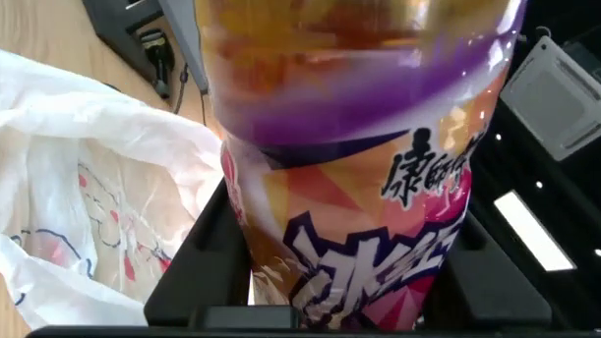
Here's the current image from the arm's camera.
In this image, the depth of point x=542, y=141 is roughly 290.4 cm.
In this image, the depth of point x=591, y=71 is roughly 244.8 cm.
In this image, the depth of point x=83, y=219 is roughly 27.8 cm.
In this image, the depth of point x=147, y=131 is roughly 36.2 cm.
